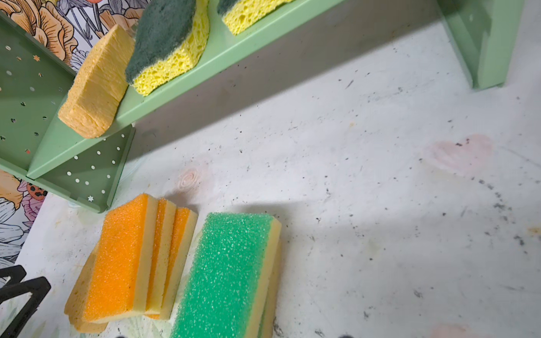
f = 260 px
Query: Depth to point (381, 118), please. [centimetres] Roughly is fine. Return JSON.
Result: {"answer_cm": 26}
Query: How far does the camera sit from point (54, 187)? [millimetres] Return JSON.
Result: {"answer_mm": 338}
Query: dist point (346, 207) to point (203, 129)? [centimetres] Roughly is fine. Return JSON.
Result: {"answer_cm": 25}
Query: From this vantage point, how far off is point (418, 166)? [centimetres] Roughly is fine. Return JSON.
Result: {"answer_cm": 22}
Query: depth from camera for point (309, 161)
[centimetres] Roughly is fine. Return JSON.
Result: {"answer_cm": 27}
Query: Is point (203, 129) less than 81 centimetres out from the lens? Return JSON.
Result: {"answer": true}
